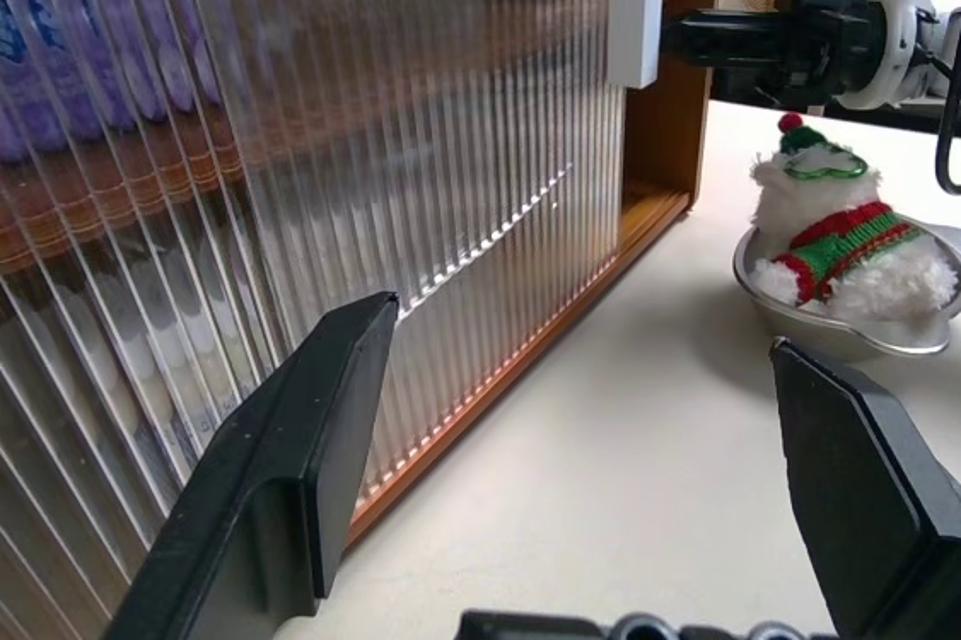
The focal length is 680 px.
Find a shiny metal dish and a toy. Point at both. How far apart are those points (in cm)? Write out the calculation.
Shiny metal dish: at (862, 340), depth ≈ 32.3 cm
Toy: at (847, 260), depth ≈ 33.6 cm
Offset across the image ≈ 3.9 cm
Depth offset = 33.6 - 32.3 = 1.3 cm
Distance = √(offset across the image² + depth offset²) = √(3.9² + 1.3²) = 4.1 cm
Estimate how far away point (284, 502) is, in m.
0.067
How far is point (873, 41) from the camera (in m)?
0.328
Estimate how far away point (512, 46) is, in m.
0.258
